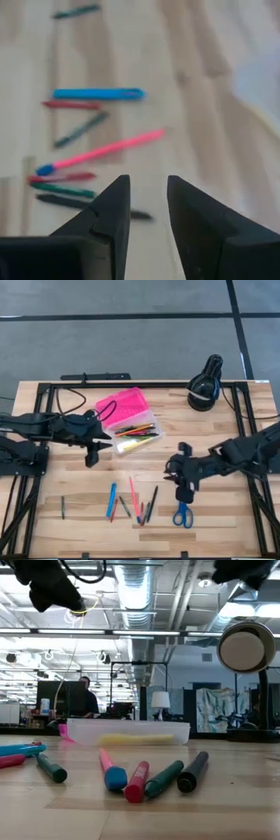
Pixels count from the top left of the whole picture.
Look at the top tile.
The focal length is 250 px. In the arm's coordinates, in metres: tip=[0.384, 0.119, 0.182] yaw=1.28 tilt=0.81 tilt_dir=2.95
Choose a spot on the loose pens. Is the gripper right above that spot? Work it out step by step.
Loose pens: at (101, 148)
Spot straight below the gripper: (151, 233)
Gap right in the picture ≈ -0.061 m
Gap up in the picture ≈ 0.106 m
Picture right, in the arm's axes = (cos(yaw), sin(yaw)) = (cos(1.28), sin(1.28)) = (0.287, 0.958)
Picture up, in the arm's axes = (-sin(yaw), cos(yaw)) = (-0.958, 0.287)
Move = gap right × picture right + gap up × picture up = -0.061 × (0.287, 0.958) + 0.106 × (-0.958, 0.287) = (-0.119, -0.028) m
New position = tip + move = (0.384, 0.119) + (-0.119, -0.028) = (0.265, 0.091) m
Distance to move = √((-0.119)² + (-0.028)²) = 0.122 m
Lined up (within 0.02 m)? 0.122 ≥ 0.02, so no
